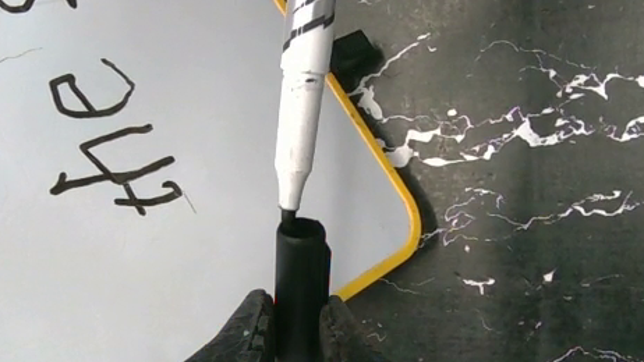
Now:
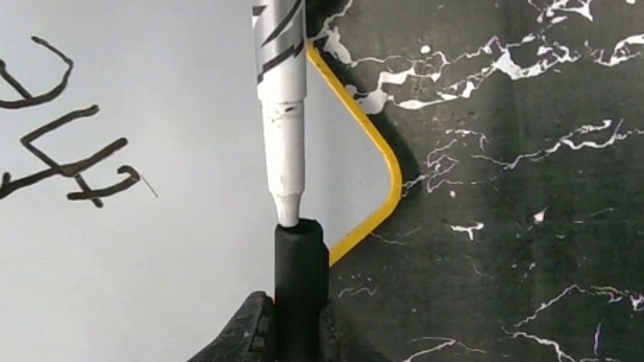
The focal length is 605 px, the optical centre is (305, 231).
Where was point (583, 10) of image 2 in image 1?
[599, 89]
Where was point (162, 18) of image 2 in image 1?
[217, 58]
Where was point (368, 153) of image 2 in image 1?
[391, 200]
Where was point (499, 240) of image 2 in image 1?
[508, 296]
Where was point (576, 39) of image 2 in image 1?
[591, 115]
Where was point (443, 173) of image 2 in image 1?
[460, 228]
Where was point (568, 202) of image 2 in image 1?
[576, 265]
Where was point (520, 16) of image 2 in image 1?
[541, 90]
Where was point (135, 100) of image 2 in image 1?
[187, 126]
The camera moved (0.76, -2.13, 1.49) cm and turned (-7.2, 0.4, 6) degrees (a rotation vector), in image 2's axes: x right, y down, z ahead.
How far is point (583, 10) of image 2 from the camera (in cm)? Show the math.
Match in image 1: (599, 89)
Lens distortion: small
Without the rotation = (599, 89) rotated by (7.2, -0.4, -6) degrees = (585, -25)
Parallax in y = -25 - 10 = -35 px
Pixels from centre = -25 - 231 = -256 px
Depth = (focal length × move down - pixels from centre × move ahead) / parallax = (605 × (-2.13) - (-256) × 1.49) / (-35) = (-1288.65 - (-381.44)) / (-35) = -907.21 / (-35) = 25.9 cm
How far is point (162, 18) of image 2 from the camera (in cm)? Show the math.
Match in image 1: (217, 58)
Lens distortion: small
Without the rotation = (217, 58) rotated by (7.2, -0.4, -6) degrees = (186, -17)
Parallax in y = -17 - 18 = -35 px
Pixels from centre = -17 - 231 = -248 px
Depth = (focal length × move down - pixels from centre × move ahead) / parallax = (605 × (-2.13) - (-248) × 1.49) / (-35) = (-1288.65 - (-369.52)) / (-35) = -919.13 / (-35) = 26.3 cm
